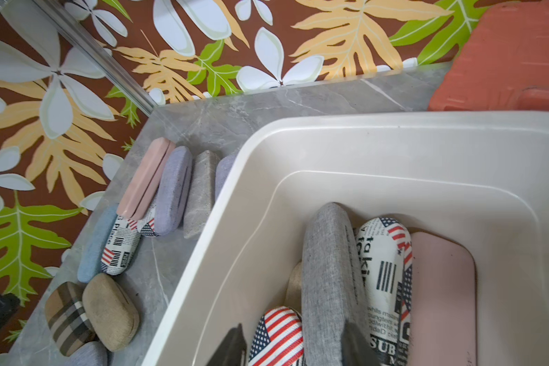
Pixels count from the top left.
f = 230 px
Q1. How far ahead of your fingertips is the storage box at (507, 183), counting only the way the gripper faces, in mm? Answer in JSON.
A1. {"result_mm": 84}

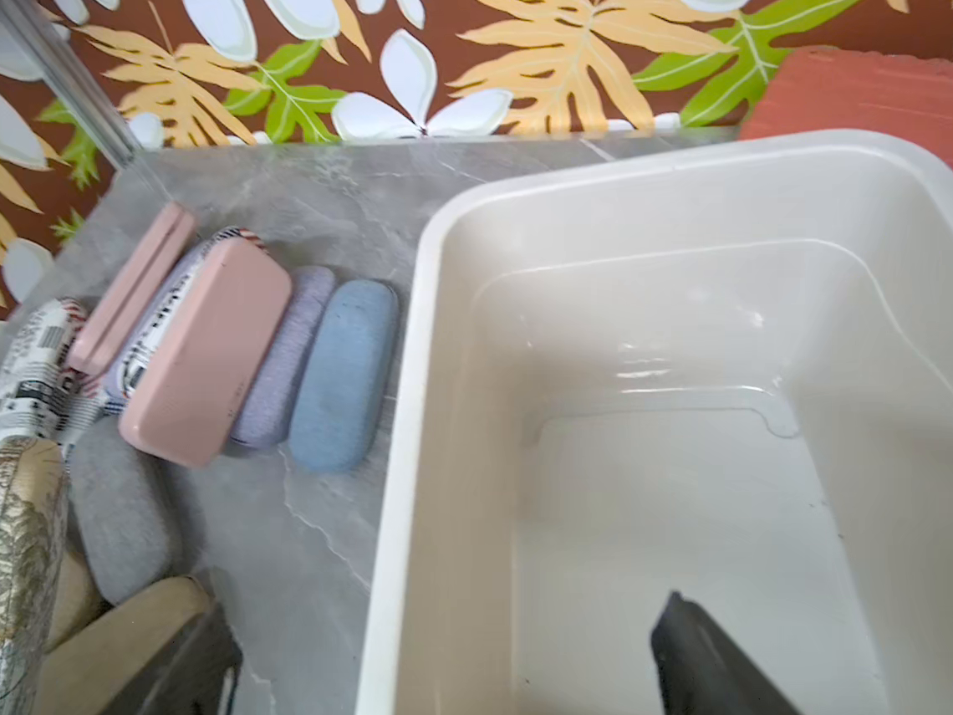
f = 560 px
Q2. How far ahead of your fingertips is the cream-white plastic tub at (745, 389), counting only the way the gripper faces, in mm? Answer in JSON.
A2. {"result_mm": 252}

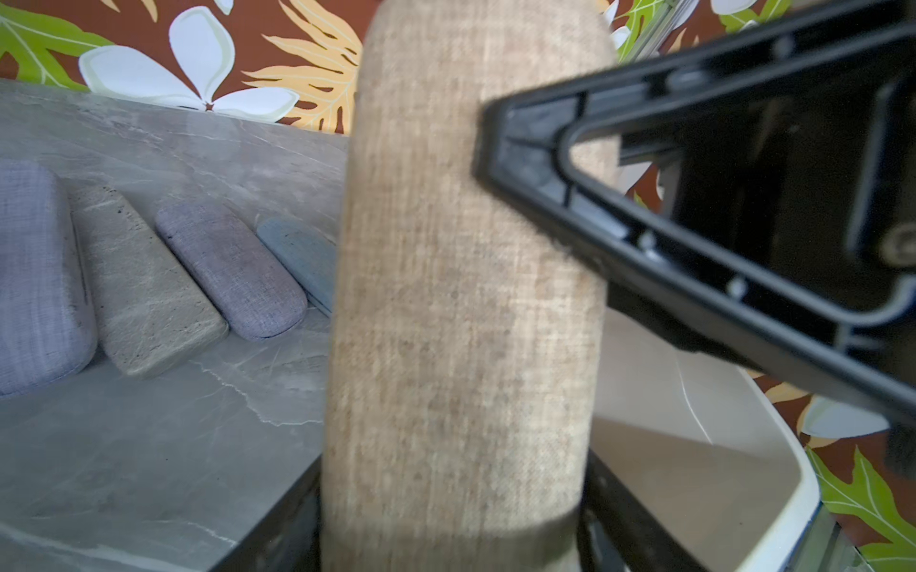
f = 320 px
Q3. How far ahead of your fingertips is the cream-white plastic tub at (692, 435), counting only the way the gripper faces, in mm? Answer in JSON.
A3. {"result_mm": 137}

